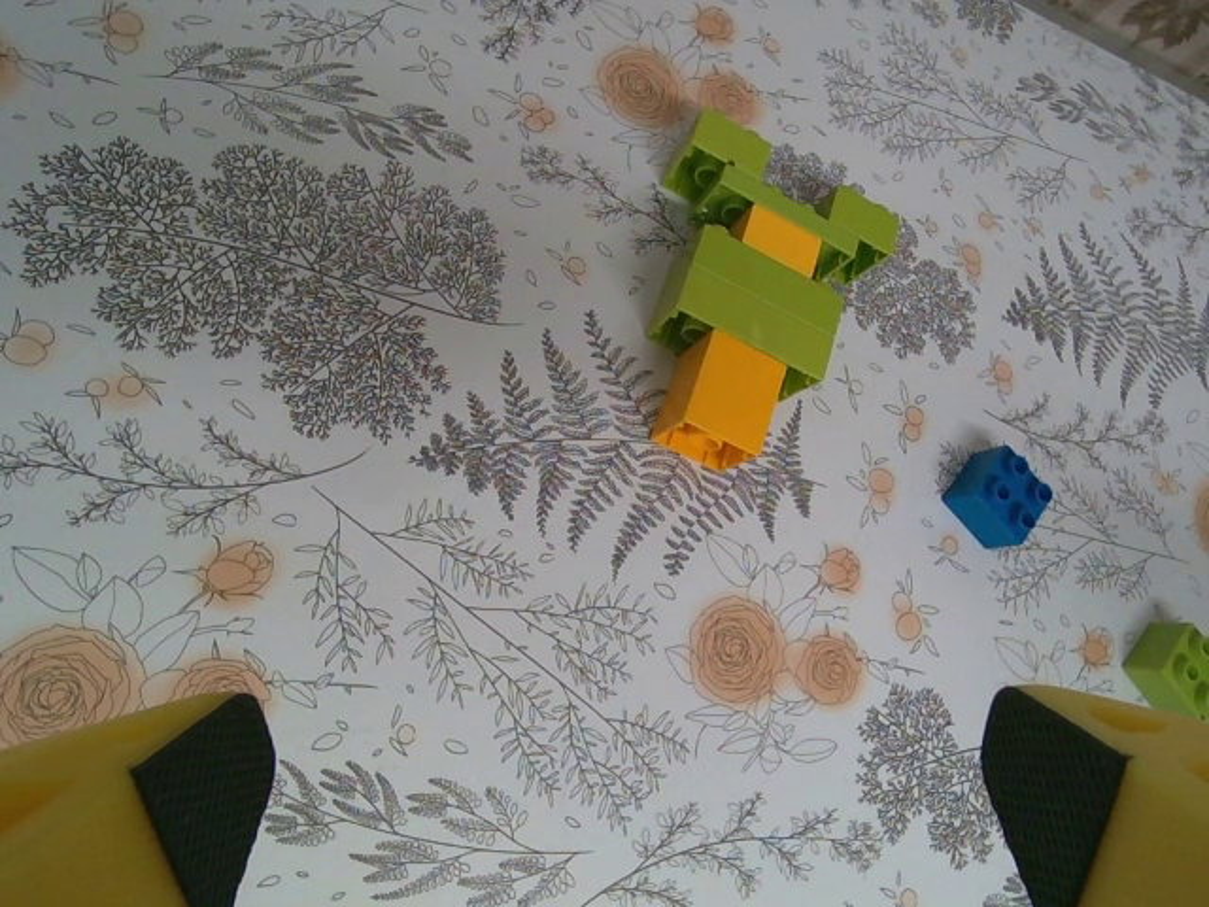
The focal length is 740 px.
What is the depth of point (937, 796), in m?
0.29
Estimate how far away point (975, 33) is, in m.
0.40
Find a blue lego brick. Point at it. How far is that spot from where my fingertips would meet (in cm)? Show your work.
Where the fingertips would meet: pixel (625, 724), depth: about 9.4 cm
Blue lego brick: pixel (996, 496), depth: about 31.2 cm
Forward = object depth - fingertip depth = 31.2 - 9.4 = 21.8 cm
Right of the fingertips: about 16.3 cm
Down from the fingertips: about -1.7 cm
Total distance = sqrt(forward^2 + right^2 + down^2) = sqrt(21.8^2 + 16.3^2 + (-1.7)^2) = 27.3 cm
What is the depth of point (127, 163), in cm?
24.4
